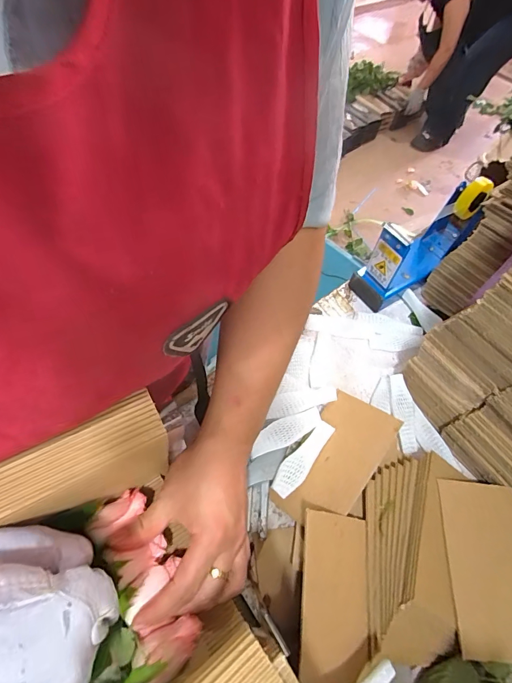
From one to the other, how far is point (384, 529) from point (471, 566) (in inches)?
3.13

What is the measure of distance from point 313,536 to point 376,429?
0.396 ft

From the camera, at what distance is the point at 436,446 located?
412 millimetres

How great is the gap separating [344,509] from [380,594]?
69 mm

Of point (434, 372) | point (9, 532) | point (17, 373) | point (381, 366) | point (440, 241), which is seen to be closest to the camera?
point (17, 373)

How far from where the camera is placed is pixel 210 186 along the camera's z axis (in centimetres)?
14.9

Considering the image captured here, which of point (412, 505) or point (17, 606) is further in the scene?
point (412, 505)

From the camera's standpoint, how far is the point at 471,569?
327 millimetres

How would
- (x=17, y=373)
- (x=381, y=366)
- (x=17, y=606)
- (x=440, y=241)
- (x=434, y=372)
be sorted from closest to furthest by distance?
(x=17, y=373) → (x=17, y=606) → (x=434, y=372) → (x=381, y=366) → (x=440, y=241)

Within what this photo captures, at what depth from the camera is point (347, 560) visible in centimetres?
32.5

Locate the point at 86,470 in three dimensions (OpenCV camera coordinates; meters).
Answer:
(-0.092, 0.070, 0.206)

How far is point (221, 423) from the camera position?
0.295 meters

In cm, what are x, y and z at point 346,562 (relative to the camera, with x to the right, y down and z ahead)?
(7.9, 19.1, 32.4)

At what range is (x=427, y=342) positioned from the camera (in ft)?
1.254

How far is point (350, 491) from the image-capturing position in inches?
13.87

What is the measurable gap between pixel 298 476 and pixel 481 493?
0.600 ft

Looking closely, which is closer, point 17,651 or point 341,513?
point 17,651

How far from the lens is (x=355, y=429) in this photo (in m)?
0.384

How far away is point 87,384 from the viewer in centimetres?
16.0

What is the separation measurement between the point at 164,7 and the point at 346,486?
359 millimetres

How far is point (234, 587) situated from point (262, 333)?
0.615ft

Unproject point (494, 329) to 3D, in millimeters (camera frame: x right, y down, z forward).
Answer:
(198, -9, 309)
